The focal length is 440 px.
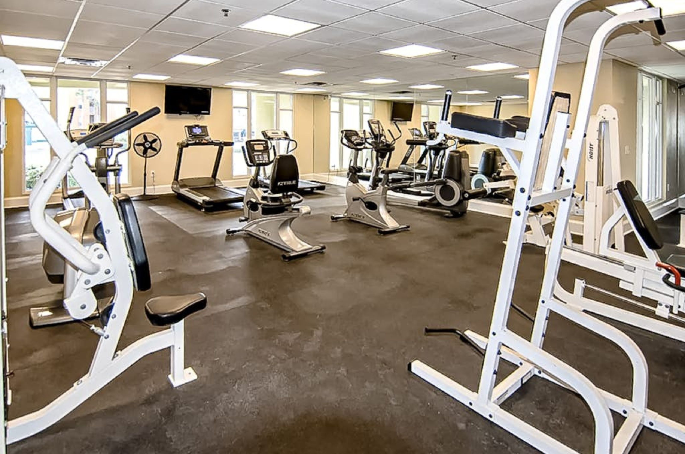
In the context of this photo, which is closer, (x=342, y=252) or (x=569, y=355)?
(x=569, y=355)

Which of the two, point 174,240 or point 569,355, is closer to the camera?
point 569,355

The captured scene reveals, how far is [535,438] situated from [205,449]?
1439 millimetres

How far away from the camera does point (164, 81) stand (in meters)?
9.05

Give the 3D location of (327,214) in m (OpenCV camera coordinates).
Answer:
(-0.25, -0.21, 7.32)

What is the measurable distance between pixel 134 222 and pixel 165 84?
836 centimetres

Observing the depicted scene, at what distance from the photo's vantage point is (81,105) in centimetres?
585

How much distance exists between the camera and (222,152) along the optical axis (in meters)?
9.38

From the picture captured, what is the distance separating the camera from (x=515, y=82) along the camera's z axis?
7820mm

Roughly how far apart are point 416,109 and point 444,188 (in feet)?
17.5

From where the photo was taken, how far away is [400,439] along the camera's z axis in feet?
6.57

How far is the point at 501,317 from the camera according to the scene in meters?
1.99

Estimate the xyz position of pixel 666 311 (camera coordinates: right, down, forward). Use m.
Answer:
(1.98, 0.52, 2.71)

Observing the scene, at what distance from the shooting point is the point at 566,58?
5883mm

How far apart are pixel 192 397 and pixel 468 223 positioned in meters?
5.23

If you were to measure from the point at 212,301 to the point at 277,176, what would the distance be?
196cm

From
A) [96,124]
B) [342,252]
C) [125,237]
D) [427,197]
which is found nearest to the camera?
[125,237]

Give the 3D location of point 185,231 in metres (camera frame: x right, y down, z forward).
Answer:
(-2.14, 0.06, 6.08)

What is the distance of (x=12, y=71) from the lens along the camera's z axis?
5.25ft

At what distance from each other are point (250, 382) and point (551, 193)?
71.2 inches

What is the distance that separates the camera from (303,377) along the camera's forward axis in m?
2.50

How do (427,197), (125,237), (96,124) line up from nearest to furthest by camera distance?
(125,237) < (96,124) < (427,197)

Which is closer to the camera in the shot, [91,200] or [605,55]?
[91,200]
